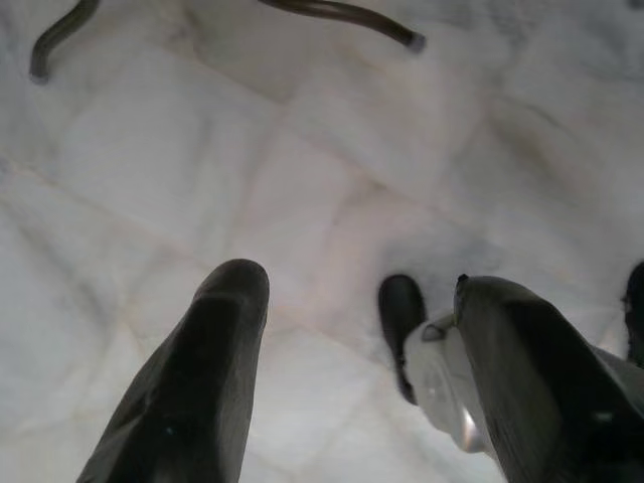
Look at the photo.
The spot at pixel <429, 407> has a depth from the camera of 295 millimeters.
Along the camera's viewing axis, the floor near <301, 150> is 661 millimeters out.
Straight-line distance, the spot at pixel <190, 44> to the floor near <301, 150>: 325 millimeters.
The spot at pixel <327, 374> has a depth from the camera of 650 millimeters.
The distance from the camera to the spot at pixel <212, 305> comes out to 75 millimeters.
